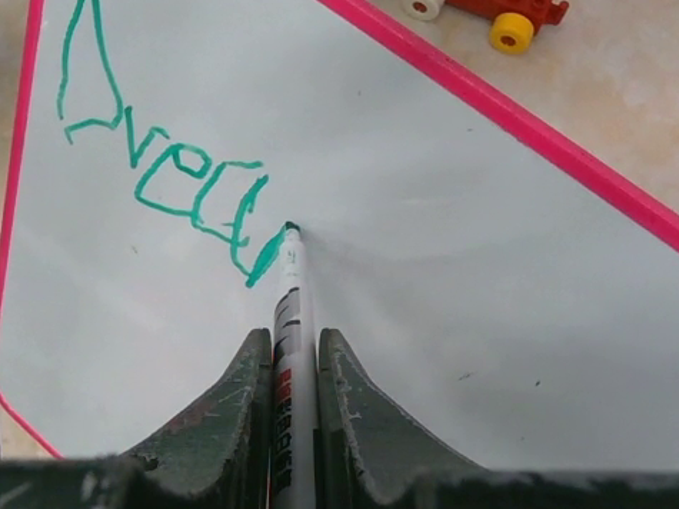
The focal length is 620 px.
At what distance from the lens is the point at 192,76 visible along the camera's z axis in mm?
190

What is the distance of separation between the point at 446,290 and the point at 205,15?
10.7 centimetres

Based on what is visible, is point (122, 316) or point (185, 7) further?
point (122, 316)

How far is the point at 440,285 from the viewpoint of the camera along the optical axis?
0.597 ft

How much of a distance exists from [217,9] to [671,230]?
133 millimetres

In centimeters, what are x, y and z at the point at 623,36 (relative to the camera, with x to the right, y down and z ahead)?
(19.8, -15.2, 43.5)

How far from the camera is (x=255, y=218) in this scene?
0.664 feet

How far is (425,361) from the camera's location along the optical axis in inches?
7.68

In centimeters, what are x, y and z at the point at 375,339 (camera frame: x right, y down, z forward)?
(1.1, 2.7, 20.0)

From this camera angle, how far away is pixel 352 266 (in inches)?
7.60

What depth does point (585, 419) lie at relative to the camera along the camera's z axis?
7.01 inches

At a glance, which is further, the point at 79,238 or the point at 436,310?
the point at 79,238

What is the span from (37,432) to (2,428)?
52 millimetres

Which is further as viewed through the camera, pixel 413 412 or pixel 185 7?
pixel 413 412

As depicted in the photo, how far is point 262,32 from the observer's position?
17.2 cm

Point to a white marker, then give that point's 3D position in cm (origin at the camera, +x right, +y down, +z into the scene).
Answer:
(288, 300), at (-1.3, 1.1, 15.2)

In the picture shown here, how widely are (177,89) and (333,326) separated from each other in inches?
3.61

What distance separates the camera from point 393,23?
156 millimetres
